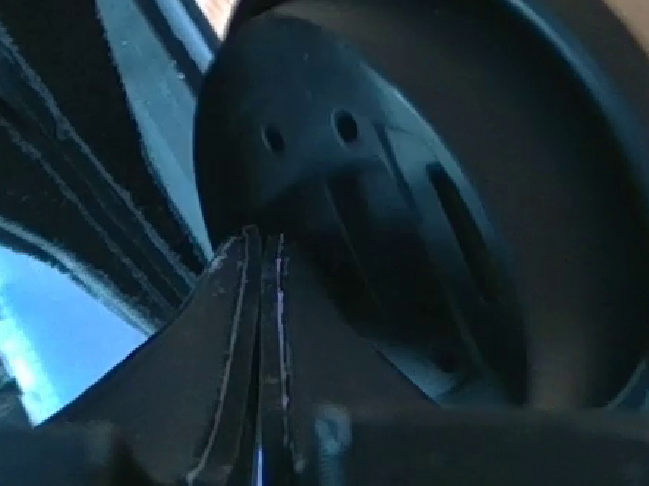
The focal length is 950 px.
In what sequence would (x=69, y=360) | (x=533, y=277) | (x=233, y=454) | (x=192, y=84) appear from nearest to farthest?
(x=233, y=454)
(x=533, y=277)
(x=192, y=84)
(x=69, y=360)

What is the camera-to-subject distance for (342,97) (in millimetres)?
118

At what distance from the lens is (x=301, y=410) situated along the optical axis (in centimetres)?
8.1

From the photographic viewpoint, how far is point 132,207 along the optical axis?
0.13m

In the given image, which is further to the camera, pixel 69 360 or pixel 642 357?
pixel 69 360

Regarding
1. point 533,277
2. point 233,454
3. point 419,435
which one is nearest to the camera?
point 419,435

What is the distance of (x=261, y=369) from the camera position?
0.306 feet

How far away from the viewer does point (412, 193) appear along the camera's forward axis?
11.5cm

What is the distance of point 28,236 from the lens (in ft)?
0.41

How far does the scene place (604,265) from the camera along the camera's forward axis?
11.2 cm

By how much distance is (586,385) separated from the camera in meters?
0.12

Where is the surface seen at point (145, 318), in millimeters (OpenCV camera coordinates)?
(-28, 11, 146)

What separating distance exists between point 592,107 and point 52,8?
0.212ft

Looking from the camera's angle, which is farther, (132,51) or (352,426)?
(132,51)

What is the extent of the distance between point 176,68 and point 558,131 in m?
0.30

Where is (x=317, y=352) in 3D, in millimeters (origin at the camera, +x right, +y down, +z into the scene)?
(-1, 11, 96)

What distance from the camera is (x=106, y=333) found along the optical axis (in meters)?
0.59

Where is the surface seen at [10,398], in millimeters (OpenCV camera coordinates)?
(-315, 155, 945)

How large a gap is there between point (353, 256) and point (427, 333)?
15 mm

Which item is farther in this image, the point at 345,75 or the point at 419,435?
the point at 345,75

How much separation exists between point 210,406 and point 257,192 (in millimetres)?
67

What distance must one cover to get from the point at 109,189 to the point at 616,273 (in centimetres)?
6.6

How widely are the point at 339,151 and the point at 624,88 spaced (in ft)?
0.12
